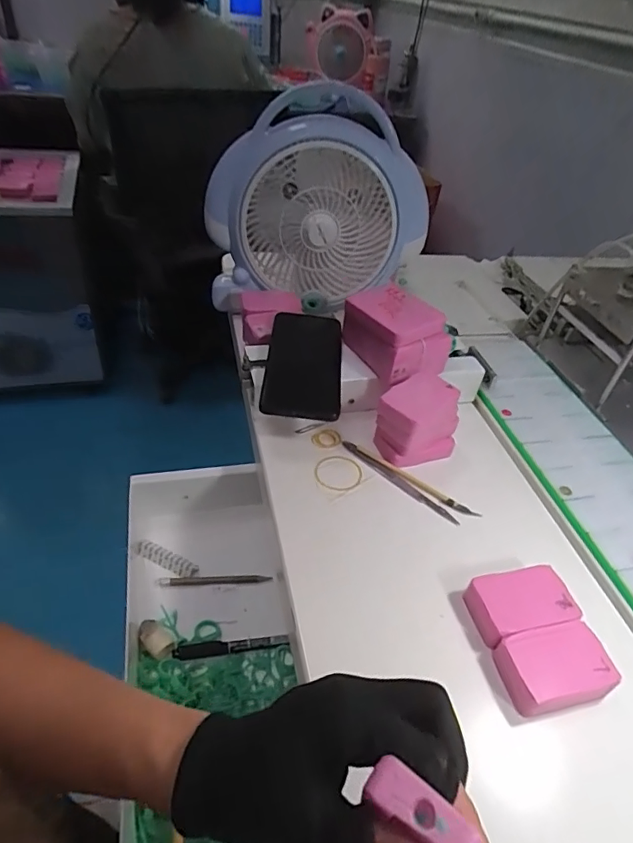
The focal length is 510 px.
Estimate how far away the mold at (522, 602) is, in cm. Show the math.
Edge pixels: (471, 617), (565, 585)
Physical size ≈ 7.5 cm
Apparent size = √((565 - 471)² + (617 - 585)²) = 99 px
Distance from the camera = focal length · physical size / apparent size = 510 · 7.5 / 99 = 38.6 cm
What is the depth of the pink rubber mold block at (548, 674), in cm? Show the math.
Edge pixels: (502, 682), (607, 653)
Physical size ≈ 7.4 cm
Apparent size = √((607 - 502)² + (682 - 653)²) = 109 px
Distance from the camera = focal length · physical size / apparent size = 510 · 7.4 / 109 = 34.6 cm
